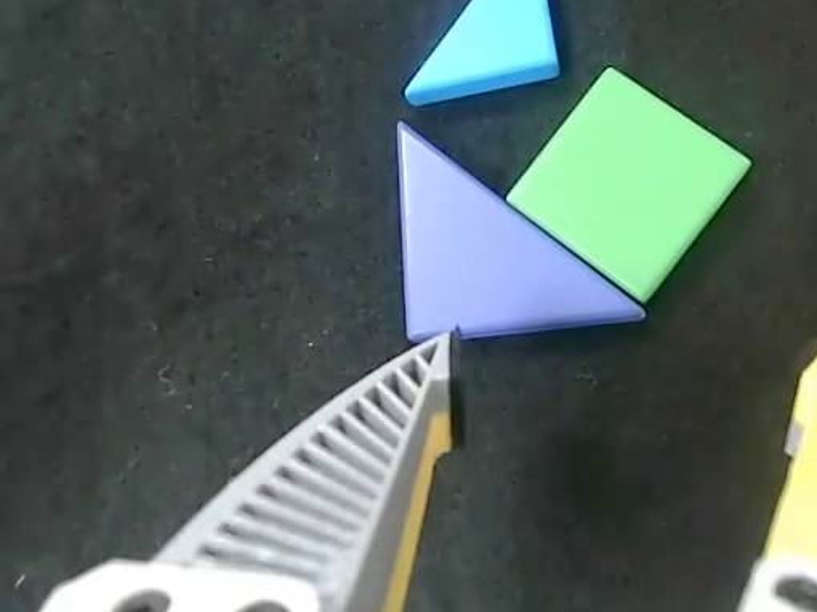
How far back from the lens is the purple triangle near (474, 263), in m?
The depth is 0.142 m.

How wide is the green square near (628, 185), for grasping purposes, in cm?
My estimate is 3.4 cm.

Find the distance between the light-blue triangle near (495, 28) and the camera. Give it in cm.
The depth is 15.5 cm.

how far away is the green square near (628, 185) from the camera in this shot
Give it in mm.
I'd estimate 140 mm.

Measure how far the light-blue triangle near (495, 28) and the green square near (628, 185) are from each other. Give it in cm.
Estimated: 4.5 cm.

